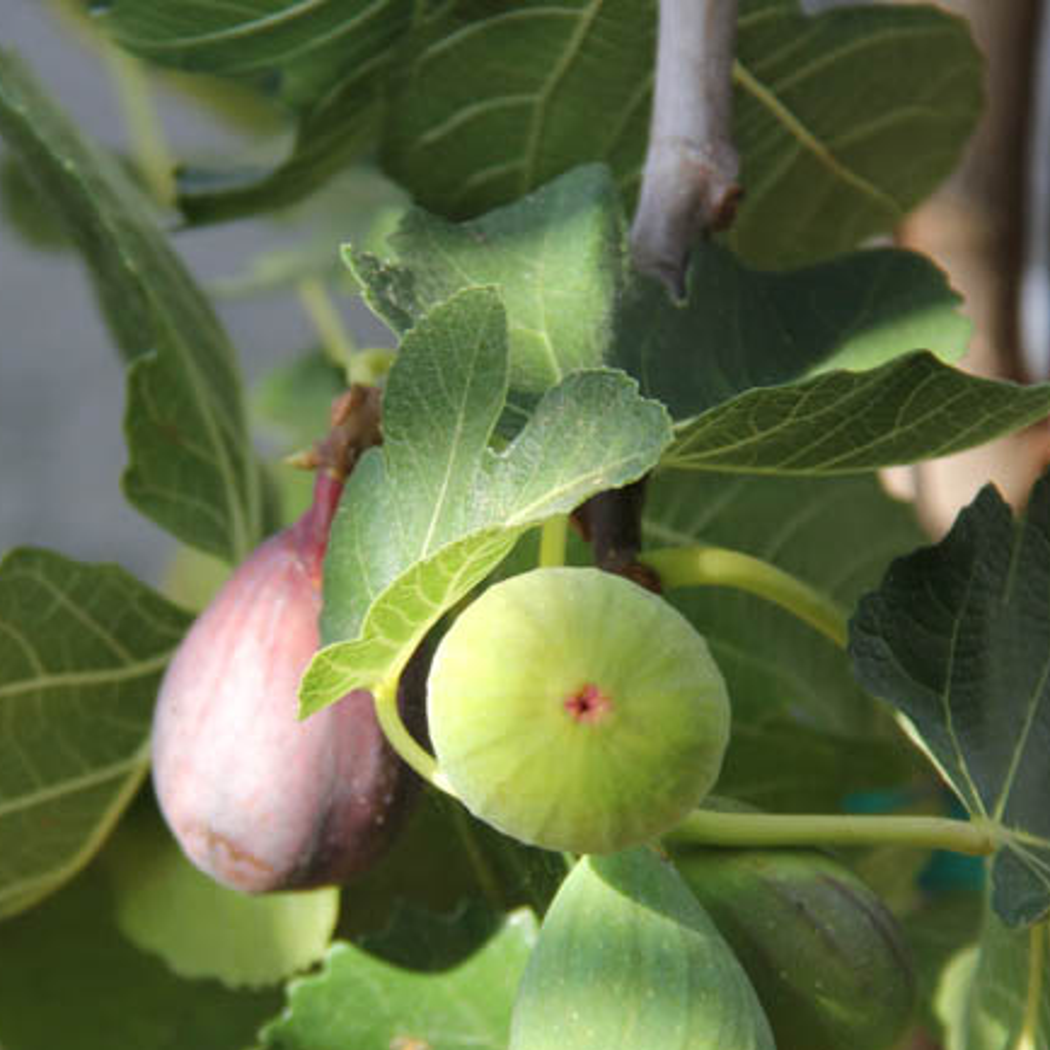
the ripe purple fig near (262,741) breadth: 1.4 inches
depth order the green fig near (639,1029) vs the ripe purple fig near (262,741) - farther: the ripe purple fig
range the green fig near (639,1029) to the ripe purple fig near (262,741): 3.5 inches
